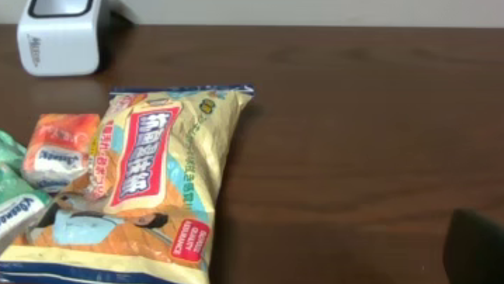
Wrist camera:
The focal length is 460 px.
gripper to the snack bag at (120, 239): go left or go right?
left
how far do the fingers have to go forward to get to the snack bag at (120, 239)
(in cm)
13.8
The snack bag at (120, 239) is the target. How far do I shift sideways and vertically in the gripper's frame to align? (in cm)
left 5.0, down 11.9
